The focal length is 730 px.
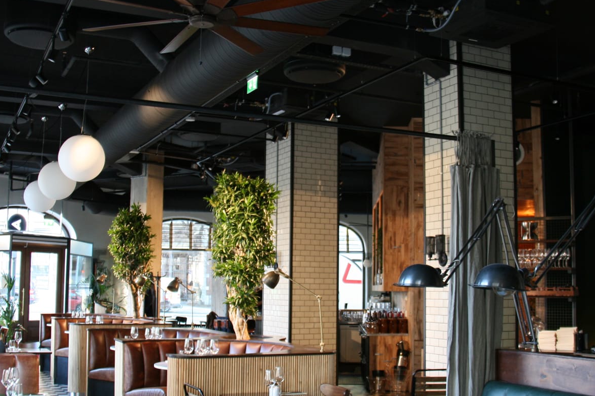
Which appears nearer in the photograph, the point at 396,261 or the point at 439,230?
the point at 439,230

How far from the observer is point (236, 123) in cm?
1179

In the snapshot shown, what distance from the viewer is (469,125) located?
7.43m

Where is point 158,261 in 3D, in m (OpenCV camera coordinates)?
(-2.71, 1.24, 14.13)

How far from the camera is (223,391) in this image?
6434mm

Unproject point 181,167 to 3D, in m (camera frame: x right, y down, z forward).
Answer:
(-2.41, -0.62, 15.07)

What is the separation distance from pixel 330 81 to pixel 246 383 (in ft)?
12.0

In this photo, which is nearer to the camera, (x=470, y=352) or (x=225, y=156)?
(x=470, y=352)

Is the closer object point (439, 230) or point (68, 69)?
point (439, 230)

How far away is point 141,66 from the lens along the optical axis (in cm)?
950

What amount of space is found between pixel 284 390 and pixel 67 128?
8.70 meters

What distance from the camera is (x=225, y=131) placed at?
41.1ft

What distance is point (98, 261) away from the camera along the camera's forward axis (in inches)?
764

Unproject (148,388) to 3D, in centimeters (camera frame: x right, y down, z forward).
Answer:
(-158, 203, 767)

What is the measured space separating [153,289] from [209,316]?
1315 mm

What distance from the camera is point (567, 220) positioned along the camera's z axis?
1061 cm

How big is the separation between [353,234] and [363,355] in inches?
454

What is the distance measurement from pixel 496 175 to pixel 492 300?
3.82 ft

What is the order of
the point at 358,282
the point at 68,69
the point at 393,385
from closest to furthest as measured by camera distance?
the point at 68,69
the point at 393,385
the point at 358,282

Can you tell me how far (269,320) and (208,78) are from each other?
4.91m

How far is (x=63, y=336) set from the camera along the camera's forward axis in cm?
1202

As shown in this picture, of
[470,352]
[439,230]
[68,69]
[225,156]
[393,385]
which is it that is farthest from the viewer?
[225,156]

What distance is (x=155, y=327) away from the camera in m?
9.69
